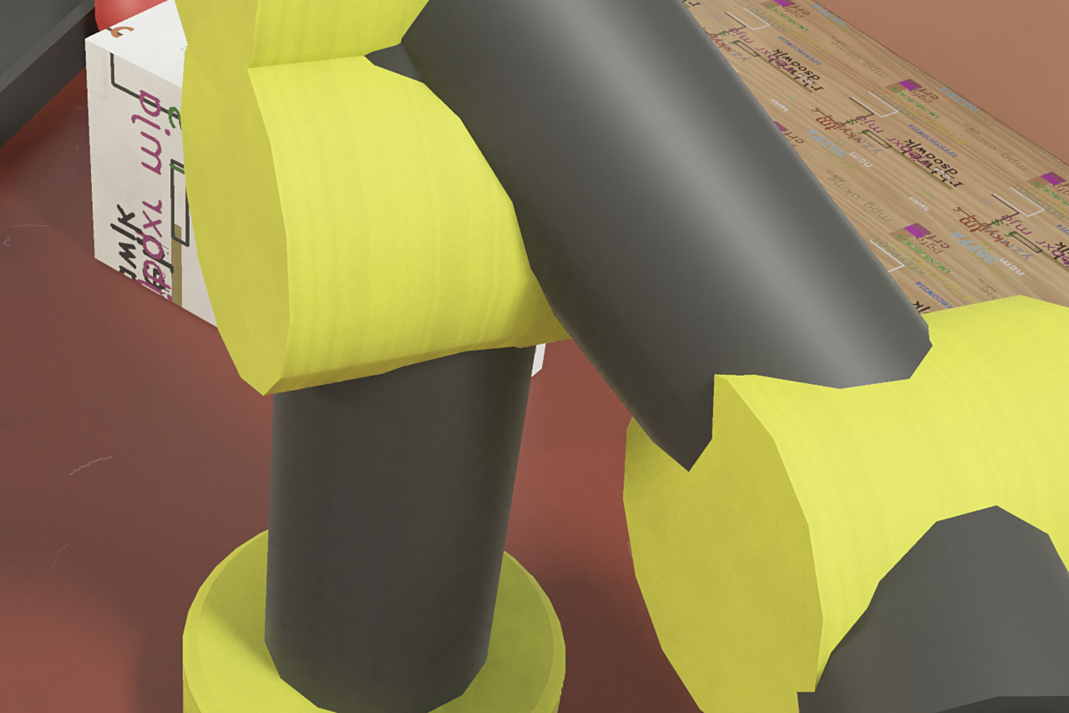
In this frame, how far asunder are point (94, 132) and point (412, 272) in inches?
11.98

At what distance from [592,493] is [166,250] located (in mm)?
179

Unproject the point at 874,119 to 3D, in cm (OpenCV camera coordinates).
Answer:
(45.8, -31.8, 233.7)

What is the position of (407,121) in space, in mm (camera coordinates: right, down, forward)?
(-25, -47, 347)

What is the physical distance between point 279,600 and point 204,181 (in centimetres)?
12.0

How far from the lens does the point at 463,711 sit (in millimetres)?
466

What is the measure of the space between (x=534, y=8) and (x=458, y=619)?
0.569 ft

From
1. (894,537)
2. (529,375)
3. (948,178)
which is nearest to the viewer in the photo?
(894,537)

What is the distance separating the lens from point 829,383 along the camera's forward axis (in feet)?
1.14

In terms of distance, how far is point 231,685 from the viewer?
463 mm

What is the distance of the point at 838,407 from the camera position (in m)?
0.34

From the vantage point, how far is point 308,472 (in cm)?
41.5

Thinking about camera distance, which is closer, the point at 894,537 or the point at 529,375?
the point at 894,537

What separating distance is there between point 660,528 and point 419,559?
6.9 cm

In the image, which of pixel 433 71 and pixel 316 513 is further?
pixel 316 513

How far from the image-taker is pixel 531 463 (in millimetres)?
598

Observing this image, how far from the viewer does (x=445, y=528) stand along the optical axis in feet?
1.38

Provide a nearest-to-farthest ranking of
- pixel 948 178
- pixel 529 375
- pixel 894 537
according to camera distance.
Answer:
pixel 894 537, pixel 529 375, pixel 948 178

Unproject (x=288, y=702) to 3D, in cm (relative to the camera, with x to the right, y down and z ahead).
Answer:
(-6.5, 9.2, 46.1)

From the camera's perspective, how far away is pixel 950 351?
1.189ft

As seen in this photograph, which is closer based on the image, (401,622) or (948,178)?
(401,622)

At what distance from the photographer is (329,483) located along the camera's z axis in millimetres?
411
